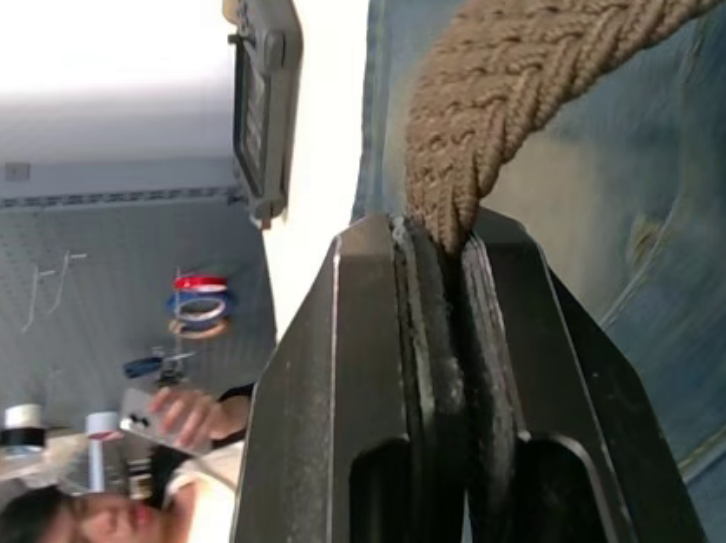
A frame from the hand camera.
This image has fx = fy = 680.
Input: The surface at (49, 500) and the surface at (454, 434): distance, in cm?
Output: 109.3 centimeters
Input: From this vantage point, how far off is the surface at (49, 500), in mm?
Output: It's about 1008 millimeters away.
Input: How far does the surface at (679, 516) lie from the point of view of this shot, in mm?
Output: Somewhere near 56 millimeters.
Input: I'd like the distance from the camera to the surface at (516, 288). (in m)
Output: The surface at (516, 288) sits about 0.068 meters away.
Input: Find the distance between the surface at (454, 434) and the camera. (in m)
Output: Around 0.061 meters.
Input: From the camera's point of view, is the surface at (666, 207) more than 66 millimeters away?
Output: Yes
